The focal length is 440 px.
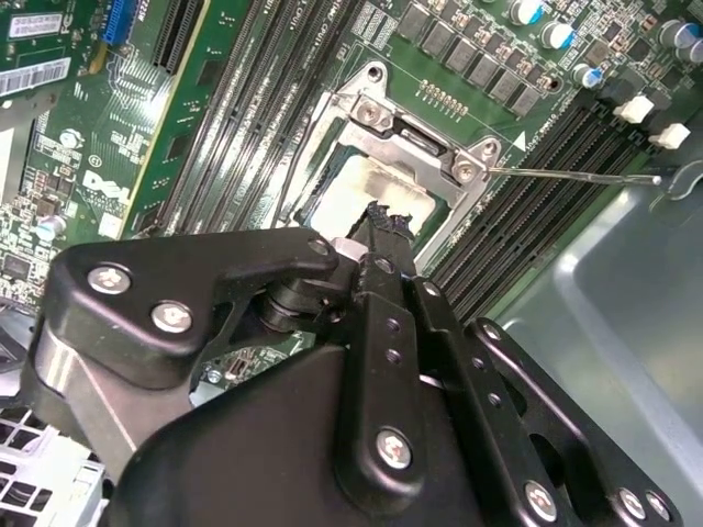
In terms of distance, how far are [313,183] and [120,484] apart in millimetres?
143

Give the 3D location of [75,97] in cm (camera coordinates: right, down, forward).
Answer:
(-10.5, -6.3, 16.5)

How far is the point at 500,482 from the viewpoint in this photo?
0.066 metres

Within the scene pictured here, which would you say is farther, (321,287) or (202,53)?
(202,53)

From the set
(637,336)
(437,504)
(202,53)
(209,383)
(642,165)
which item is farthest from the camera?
(209,383)

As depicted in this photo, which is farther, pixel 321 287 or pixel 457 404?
pixel 321 287

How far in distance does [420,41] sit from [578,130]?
2.89 inches

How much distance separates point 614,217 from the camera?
0.630 ft

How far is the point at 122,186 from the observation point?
0.185 metres

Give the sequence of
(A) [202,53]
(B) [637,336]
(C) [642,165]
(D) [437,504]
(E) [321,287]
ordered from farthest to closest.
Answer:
1. (C) [642,165]
2. (B) [637,336]
3. (A) [202,53]
4. (E) [321,287]
5. (D) [437,504]

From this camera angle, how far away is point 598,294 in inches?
7.20

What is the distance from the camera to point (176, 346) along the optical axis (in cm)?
6.5

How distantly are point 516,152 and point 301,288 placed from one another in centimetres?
12.1

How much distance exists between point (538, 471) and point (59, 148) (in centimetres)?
20.0

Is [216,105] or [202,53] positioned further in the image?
[216,105]

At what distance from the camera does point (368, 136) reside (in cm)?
16.8

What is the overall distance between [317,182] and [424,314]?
8.9 centimetres

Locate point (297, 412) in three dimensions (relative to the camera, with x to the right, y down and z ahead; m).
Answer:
(-0.008, 0.024, 0.069)

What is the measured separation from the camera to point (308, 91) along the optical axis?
0.165 meters

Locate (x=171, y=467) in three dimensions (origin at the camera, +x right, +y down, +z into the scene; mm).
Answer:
(-21, 25, 52)

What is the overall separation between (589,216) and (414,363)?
0.497 feet

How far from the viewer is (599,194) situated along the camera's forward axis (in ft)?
0.621

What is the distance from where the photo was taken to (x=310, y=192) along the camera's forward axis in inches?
7.22
